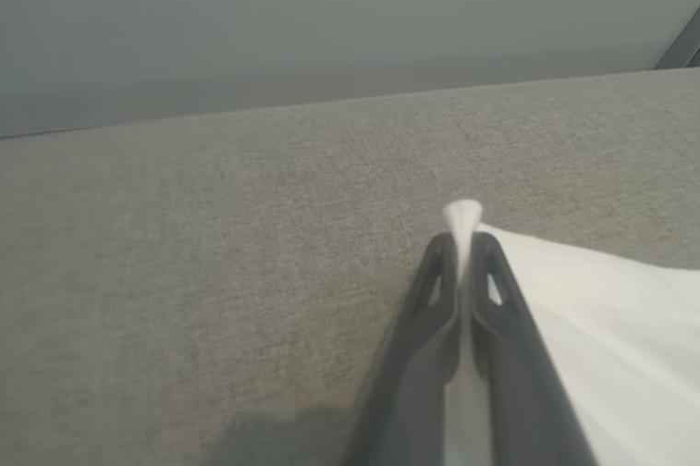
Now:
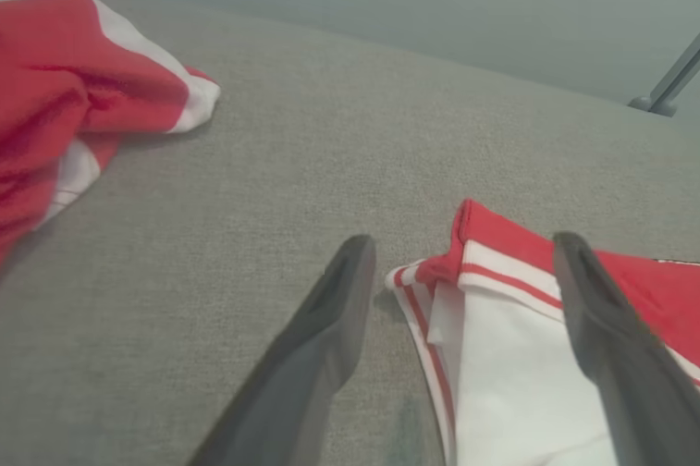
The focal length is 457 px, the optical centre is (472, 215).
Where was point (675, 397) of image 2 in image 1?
on the gripper
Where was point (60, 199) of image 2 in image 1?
out of view
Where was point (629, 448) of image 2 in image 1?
on the gripper
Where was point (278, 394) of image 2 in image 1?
on the gripper
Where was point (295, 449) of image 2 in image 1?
on the gripper
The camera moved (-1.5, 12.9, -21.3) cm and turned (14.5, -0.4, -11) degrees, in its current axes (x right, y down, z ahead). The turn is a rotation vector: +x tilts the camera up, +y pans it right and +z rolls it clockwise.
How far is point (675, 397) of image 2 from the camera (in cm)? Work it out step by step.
In image 1: it moves with the camera, so can't triangulate
Estimated depth ≈ 6.5 cm
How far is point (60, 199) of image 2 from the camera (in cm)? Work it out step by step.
In image 1: out of view, so can't triangulate
Estimated depth ≈ 16.4 cm
